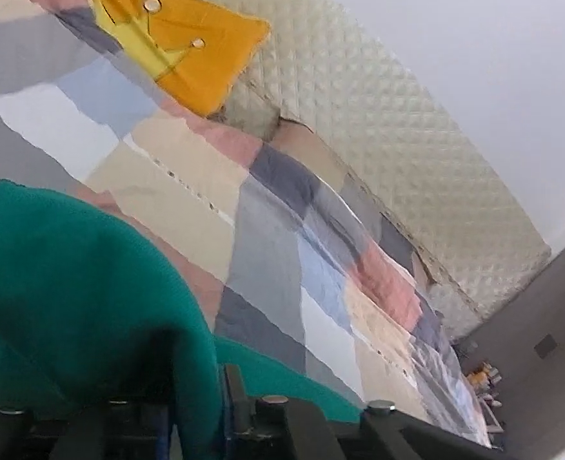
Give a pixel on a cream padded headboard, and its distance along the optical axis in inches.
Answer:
(329, 51), 53.7 in
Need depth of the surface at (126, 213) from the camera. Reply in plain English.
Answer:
The depth of the surface at (126, 213) is 23.6 in.
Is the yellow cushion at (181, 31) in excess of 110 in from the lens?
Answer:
nope
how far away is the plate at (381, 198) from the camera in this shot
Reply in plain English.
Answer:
I don't see any plate in this image.
